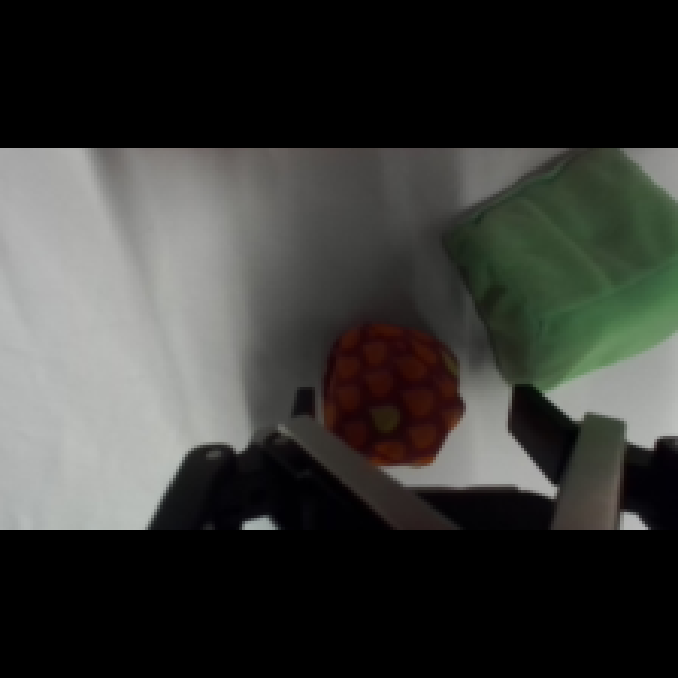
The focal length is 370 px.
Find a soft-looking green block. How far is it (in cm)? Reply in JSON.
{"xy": [570, 270], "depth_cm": 14.8}
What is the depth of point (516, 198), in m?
0.167
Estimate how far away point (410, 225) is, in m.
0.173
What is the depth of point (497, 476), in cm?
21.6
